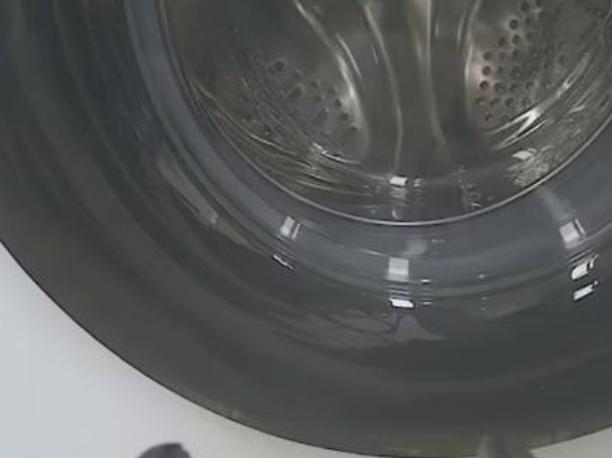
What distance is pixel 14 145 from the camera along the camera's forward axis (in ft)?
1.167

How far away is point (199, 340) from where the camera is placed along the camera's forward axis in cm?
40.1

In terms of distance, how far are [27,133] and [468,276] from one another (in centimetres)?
23.6

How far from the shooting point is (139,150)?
379 millimetres

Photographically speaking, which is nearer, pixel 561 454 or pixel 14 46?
pixel 14 46

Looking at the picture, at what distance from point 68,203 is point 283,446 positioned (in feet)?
0.694

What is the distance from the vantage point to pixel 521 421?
1.319 ft

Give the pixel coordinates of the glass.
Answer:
(428, 40)

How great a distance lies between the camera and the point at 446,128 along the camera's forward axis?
42.5 cm

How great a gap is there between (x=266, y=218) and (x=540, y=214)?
156 millimetres

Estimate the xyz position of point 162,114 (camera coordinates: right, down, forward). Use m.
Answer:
(-0.071, -0.055, 0.381)

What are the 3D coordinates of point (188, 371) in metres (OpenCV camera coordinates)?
(-0.066, 0.080, 0.408)

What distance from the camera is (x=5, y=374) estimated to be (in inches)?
17.87

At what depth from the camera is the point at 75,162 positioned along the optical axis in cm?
36.6

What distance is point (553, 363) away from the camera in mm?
391

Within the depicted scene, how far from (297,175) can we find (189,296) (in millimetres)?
93

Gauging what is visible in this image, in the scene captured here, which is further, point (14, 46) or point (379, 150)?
point (379, 150)
